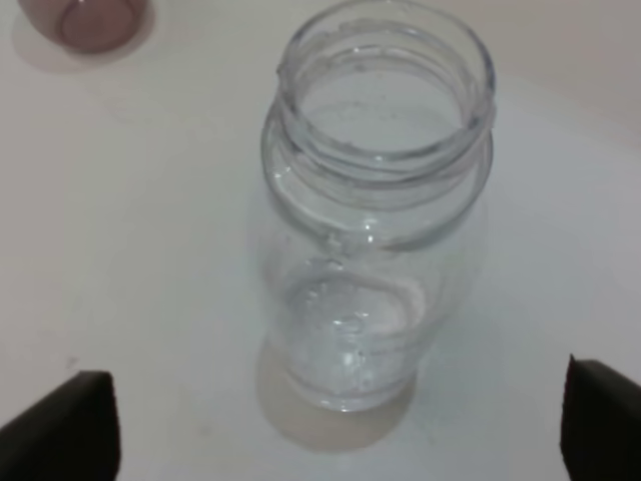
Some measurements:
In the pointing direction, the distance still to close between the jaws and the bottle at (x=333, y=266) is 14.3 cm.
